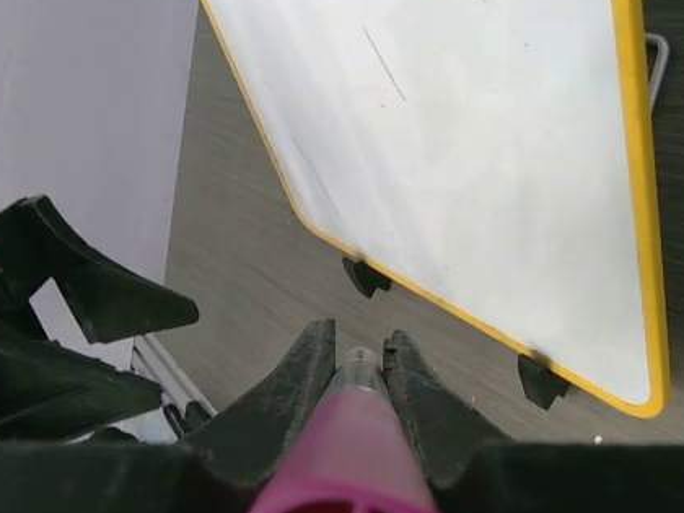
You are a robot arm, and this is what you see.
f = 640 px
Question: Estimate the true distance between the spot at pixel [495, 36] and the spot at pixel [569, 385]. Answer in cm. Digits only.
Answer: 17.0

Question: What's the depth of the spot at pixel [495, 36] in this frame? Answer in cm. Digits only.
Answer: 19.6

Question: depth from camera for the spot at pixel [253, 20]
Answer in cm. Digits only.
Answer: 34.2

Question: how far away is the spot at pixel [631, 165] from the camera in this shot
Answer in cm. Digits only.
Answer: 17.8

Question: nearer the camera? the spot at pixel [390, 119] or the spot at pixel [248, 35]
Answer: spot at pixel [390, 119]

